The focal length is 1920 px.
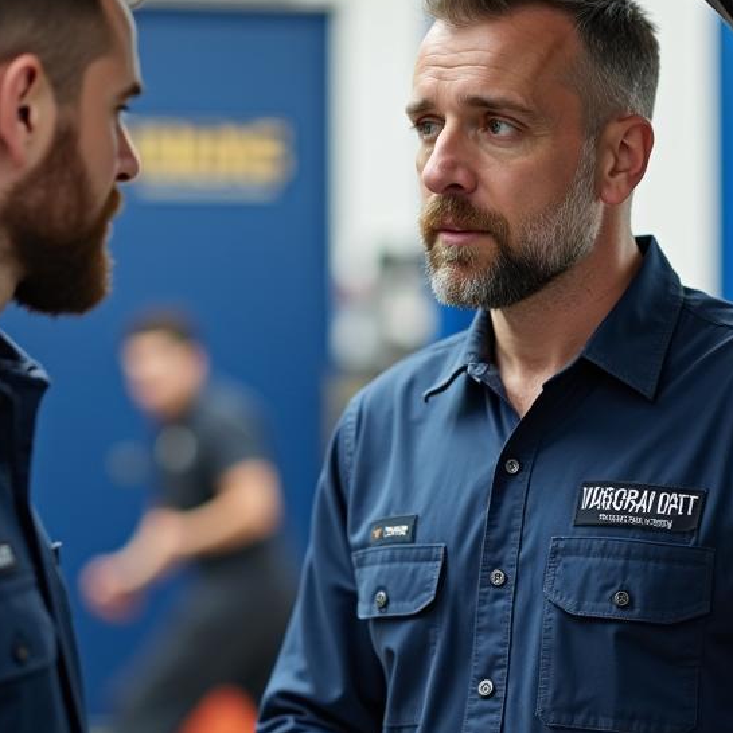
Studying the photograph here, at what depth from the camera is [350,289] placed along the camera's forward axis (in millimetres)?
8038

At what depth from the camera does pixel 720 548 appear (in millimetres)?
1702

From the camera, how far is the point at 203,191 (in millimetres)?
7723

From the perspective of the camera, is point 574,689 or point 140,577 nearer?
point 574,689

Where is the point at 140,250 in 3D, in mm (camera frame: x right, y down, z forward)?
(-902, -462, 7660)

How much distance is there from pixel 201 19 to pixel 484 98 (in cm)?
595

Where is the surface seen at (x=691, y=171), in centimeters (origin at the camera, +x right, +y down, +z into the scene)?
(100, -60, 593)

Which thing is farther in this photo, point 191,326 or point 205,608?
point 191,326

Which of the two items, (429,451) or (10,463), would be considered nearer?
(10,463)

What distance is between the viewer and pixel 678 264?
5921 mm

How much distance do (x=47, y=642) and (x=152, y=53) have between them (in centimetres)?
652

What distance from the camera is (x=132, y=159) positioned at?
1388 mm

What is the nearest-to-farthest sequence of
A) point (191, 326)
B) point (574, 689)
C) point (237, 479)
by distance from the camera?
point (574, 689), point (237, 479), point (191, 326)

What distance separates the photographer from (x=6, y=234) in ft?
4.18

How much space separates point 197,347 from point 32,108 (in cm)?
498

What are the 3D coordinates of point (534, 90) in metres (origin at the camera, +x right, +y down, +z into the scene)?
(0.16, -0.26, 1.85)

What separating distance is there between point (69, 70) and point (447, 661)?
763 millimetres

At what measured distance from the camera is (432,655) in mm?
1816

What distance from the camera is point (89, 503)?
7718 mm

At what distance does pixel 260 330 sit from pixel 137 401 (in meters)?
0.58

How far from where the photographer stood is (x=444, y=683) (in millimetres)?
1804

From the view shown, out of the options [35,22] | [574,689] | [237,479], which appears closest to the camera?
[35,22]

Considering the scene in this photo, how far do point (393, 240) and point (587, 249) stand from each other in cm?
656
